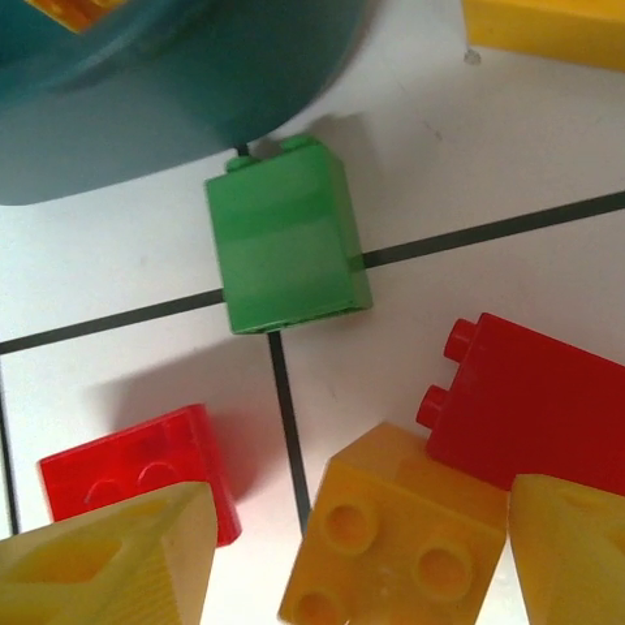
- If a robot misplaced the red lego at (533, 404) onto the green lego at (280, 208)'s location, which direction in the image fixes it, left or right?
- Right
- In a mirror-image copy of this photo, is the yellow-orange lego at (405, 537) to the right or left of the green lego at (280, 208)?
- Left
- Which way, rightward or leftward in the camera's view, must the yellow-orange lego at (405, 537) be slid to knock into the red lego at (533, 404)?
- Rightward
- If you swept your eyes down from the top edge of the picture, which of the yellow-orange lego at (405, 537) or the green lego at (280, 208) would you come to first?
- The green lego
